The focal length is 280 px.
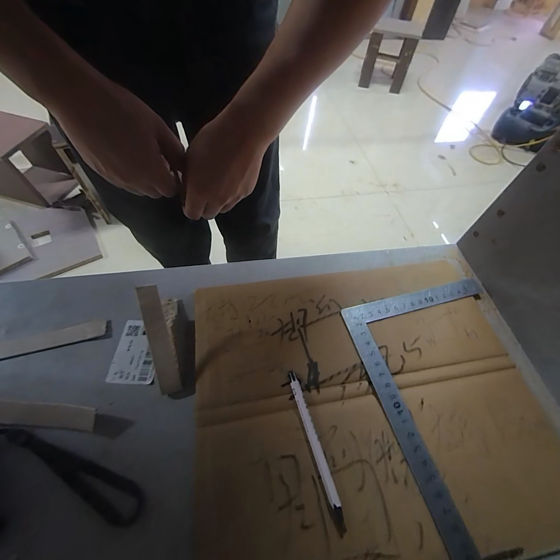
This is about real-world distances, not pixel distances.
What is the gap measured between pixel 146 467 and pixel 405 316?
26.5 cm

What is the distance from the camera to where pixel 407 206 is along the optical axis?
1.335 m

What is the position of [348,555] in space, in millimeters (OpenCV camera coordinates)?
(46, 186, 186)

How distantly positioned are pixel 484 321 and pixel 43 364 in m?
0.431

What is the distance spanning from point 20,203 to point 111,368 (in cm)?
134.9

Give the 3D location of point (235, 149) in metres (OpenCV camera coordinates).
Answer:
(-0.046, -0.135, 0.285)

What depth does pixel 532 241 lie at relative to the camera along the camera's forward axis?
0.884 ft

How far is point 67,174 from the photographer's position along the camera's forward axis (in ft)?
4.216

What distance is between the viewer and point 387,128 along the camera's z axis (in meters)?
2.121

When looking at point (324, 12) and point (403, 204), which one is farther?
point (403, 204)

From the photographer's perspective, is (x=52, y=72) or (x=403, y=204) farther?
(x=403, y=204)

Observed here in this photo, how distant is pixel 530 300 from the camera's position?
273 mm

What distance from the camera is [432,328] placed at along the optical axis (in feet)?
0.917

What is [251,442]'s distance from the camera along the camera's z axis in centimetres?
21.9

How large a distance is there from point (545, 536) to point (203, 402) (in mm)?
270

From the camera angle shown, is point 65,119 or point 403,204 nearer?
point 65,119

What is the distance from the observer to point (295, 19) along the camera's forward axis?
251mm

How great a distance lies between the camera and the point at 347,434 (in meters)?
0.226

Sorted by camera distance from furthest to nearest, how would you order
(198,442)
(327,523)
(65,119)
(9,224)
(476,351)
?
(9,224), (476,351), (65,119), (198,442), (327,523)

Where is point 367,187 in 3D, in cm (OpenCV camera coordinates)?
(44.4, -46.9, 139.7)

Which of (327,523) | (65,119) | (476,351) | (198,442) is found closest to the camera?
(327,523)

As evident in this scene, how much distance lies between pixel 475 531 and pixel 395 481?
0.194 feet

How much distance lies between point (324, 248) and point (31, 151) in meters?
1.393
